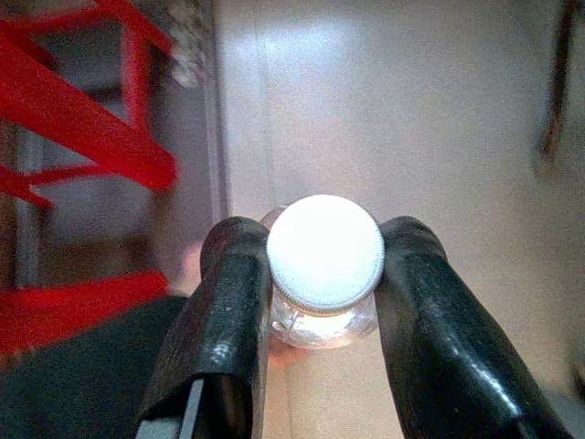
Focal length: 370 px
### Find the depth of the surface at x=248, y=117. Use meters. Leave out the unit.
0.782

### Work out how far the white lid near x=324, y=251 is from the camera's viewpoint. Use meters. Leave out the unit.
0.086

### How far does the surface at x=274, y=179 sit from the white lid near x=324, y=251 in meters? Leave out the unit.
0.666

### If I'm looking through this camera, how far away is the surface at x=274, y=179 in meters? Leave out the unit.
0.745

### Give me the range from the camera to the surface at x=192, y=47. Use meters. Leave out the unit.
0.835

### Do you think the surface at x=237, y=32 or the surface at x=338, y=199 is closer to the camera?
surface at x=338, y=199

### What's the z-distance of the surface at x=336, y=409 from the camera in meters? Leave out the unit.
0.644

